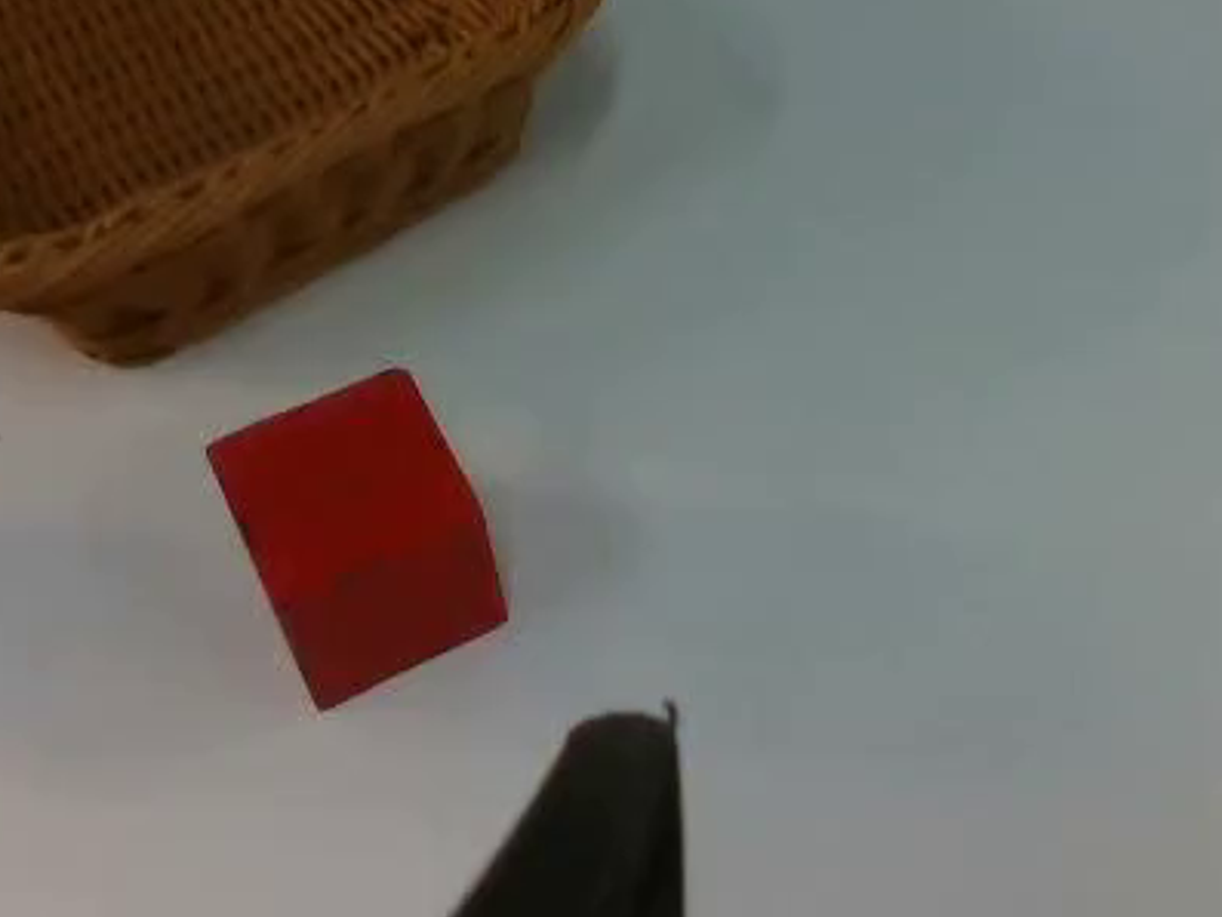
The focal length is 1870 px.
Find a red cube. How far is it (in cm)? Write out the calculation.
Position in the image: (346, 490)
Endpoints: (309, 403), (421, 659)
Size in pixels = √((421 - 309)² + (659 - 403)²) = 279 px
Real size ≈ 6.5 cm
Distance = focal length · real size / size in pixels = 1870 · 6.5 / 279 = 43.6 cm
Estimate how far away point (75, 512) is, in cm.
47.5
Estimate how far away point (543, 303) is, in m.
0.516
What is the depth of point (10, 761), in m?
0.431
